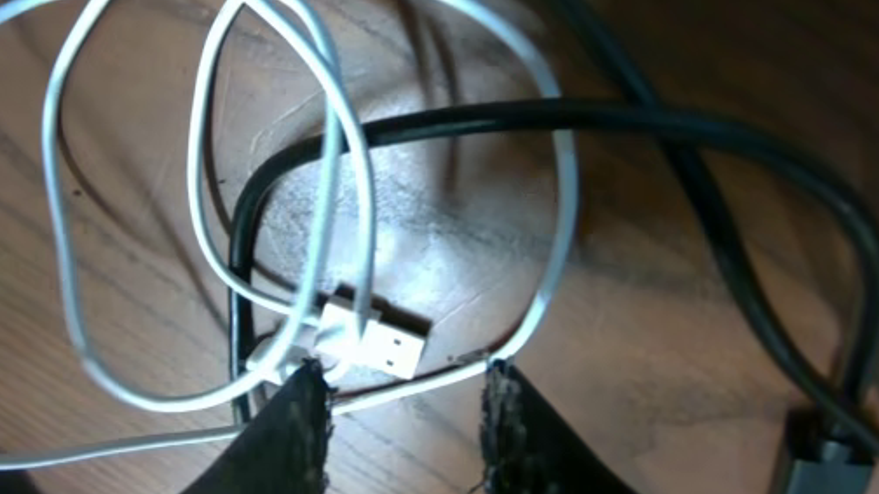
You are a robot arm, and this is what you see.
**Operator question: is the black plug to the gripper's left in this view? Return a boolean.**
false

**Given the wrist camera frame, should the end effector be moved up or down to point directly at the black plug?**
down

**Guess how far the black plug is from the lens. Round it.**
approx. 0.12 m

